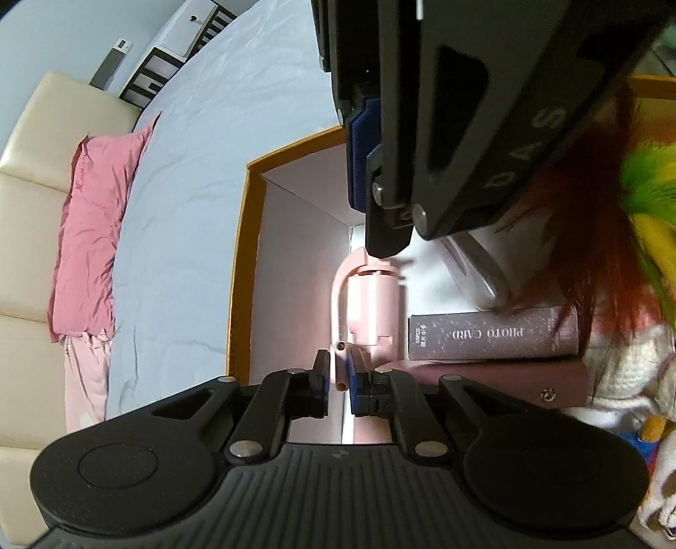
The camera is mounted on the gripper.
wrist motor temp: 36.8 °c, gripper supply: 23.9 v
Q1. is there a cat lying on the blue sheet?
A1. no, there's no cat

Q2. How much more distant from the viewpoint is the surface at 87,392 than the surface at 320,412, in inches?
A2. Approximately 21 inches.

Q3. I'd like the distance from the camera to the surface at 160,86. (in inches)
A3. Approximately 37 inches.

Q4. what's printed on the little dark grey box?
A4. it has light speckles and the words "photo card" on it.

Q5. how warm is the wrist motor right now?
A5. the wrist motor is at 36.8 °c.

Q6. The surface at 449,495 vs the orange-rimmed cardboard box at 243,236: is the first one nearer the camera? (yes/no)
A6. Yes.

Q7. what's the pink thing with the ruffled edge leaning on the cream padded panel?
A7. it's a pillow.

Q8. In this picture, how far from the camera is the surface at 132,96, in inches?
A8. Approximately 37 inches.

